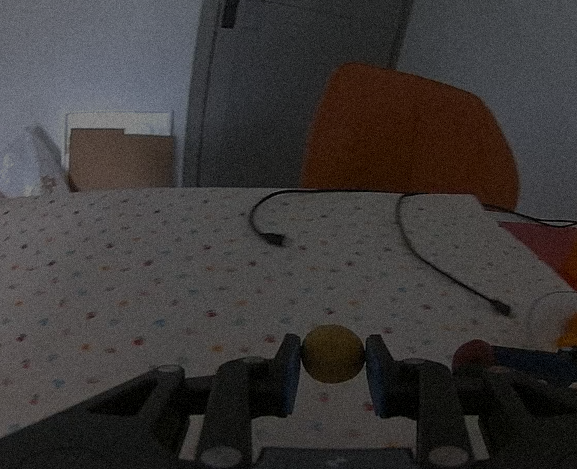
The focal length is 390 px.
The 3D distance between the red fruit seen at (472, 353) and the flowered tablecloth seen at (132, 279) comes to 24 cm.
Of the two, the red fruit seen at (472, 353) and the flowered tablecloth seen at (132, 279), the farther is the flowered tablecloth.
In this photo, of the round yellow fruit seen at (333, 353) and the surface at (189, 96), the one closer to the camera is the round yellow fruit seen at (333, 353).
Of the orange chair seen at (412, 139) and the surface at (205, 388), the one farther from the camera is the orange chair seen at (412, 139).
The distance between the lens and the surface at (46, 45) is 115 cm.
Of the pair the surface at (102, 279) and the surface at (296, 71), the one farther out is the surface at (296, 71).
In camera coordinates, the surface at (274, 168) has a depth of 168 cm.
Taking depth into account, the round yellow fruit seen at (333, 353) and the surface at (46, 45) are 160 cm apart.
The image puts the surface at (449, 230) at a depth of 43 cm.
